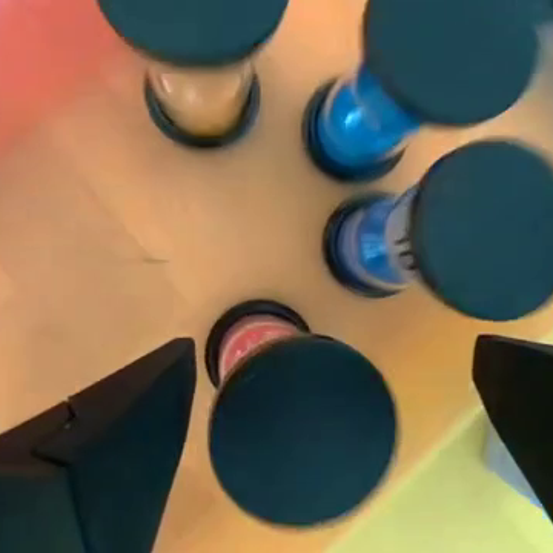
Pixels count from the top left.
The approach-axis offset between the TCP and the blue-topped cylinder near (452, 51) is 1.6 in.
The arm's lateral step to align the jaws with the blue-topped cylinder near (452, 51) is 1.1 in to the right.
From the hand camera's perspective, the blue-topped cylinder near (452, 51) is offset from the gripper centerline by 2.5 in up.
